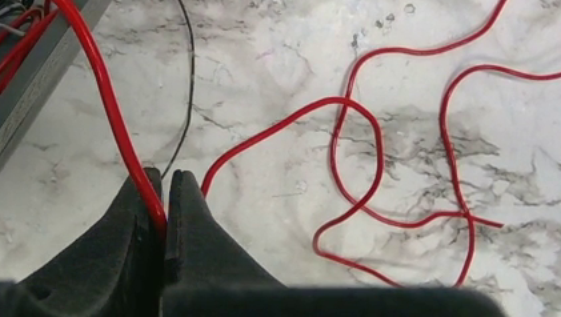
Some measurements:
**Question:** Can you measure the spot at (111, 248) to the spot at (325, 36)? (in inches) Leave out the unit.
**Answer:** 9.6

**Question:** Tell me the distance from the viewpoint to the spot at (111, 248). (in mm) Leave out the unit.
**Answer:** 91

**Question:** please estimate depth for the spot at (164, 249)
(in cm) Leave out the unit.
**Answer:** 9.4

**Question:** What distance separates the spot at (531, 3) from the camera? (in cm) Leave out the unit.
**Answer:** 34.2

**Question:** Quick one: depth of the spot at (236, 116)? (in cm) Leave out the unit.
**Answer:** 31.3

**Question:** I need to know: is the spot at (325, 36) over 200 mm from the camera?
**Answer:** Yes

